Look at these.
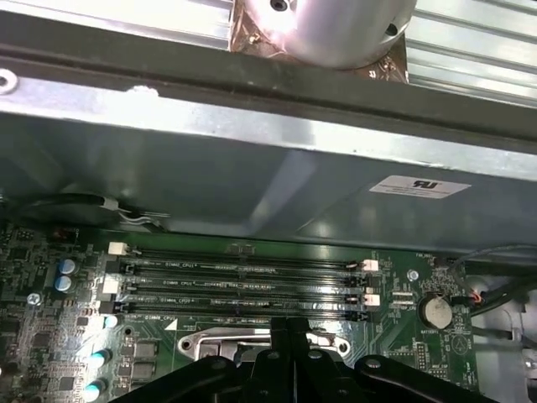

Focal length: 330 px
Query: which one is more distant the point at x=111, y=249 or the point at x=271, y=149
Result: Checking the point at x=111, y=249 against the point at x=271, y=149, the farther from the camera turns out to be the point at x=111, y=249.
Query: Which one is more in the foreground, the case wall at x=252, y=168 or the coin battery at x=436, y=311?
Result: Between the case wall at x=252, y=168 and the coin battery at x=436, y=311, the lens is nearest to the case wall.
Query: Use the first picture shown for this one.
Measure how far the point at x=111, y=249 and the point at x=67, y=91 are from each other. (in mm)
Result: The Euclidean distance from the point at x=111, y=249 to the point at x=67, y=91 measures 134 millimetres.
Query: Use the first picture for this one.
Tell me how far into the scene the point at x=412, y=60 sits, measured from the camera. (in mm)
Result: The point at x=412, y=60 is at a depth of 313 millimetres.
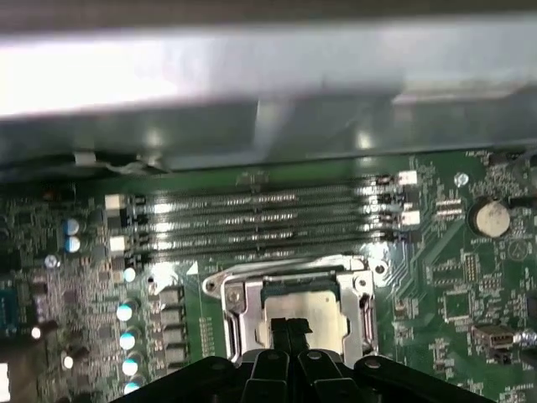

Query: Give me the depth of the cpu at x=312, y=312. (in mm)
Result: From the lens, the cpu at x=312, y=312 is about 178 millimetres away.
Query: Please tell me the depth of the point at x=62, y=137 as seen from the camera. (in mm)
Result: The z-distance from the camera to the point at x=62, y=137 is 103 millimetres.
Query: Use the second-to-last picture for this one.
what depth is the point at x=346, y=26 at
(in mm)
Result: The point at x=346, y=26 lies at roughly 243 millimetres from the camera.
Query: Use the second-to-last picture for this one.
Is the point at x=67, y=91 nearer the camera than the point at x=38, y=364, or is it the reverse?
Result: Weighing the point at x=67, y=91 against the point at x=38, y=364 for camera distance, the nearer is the point at x=67, y=91.
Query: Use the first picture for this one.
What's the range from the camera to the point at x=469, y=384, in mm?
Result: The point at x=469, y=384 has a depth from the camera of 215 millimetres.
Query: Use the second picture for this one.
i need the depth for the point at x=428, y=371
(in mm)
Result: The camera sees the point at x=428, y=371 at a depth of 190 millimetres.
